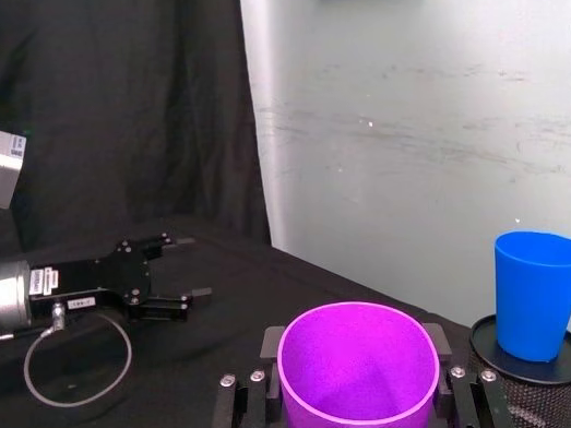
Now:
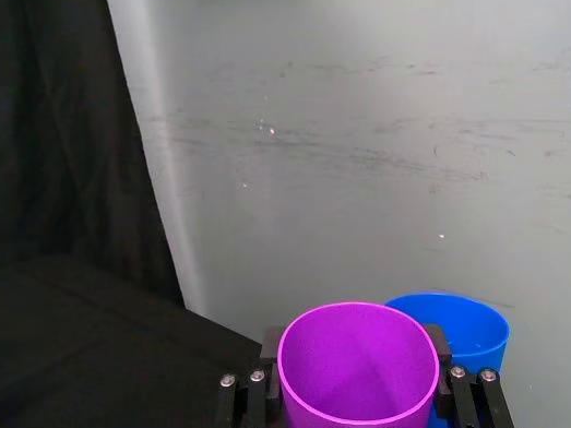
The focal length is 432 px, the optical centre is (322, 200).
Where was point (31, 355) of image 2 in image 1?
[192, 279]
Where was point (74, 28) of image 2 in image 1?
[214, 31]
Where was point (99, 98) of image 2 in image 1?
[226, 89]
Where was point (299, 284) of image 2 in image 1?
[381, 259]
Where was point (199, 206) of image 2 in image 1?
[295, 187]
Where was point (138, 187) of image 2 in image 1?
[247, 166]
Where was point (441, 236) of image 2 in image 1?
[517, 220]
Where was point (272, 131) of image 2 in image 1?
[370, 124]
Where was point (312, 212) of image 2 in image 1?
[400, 195]
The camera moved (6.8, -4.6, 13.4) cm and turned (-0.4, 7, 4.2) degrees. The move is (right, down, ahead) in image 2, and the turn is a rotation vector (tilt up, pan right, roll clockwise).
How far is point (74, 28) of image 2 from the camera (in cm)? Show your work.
Match in image 1: (214, 31)
Lens distortion: small
Without the rotation = (214, 31) rotated by (0.4, -7, -4.2) degrees = (143, 31)
Shift in x = 143 - 74 = 69 px
Pixels from centre = 143 - 322 = -179 px
Depth = (focal length · move right - pixels from centre · move ahead) / shift = (432 · 6.8 - (-179) · 13.4) / 69 = (2937.6 - (-2398.6)) / 69 = 5336.2 / 69 = 77.3 cm
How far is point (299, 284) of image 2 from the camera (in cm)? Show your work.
Match in image 1: (381, 259)
Lens distortion: small
Without the rotation = (381, 259) rotated by (0.4, -7, -4.2) degrees = (332, 253)
Shift in x = 332 - 299 = 33 px
Pixels from centre = 332 - 322 = 10 px
Depth = (focal length · move right - pixels from centre · move ahead) / shift = (432 · 6.8 - 10 · 13.4) / 33 = (2937.6 - 134) / 33 = 2803.6 / 33 = 85.0 cm
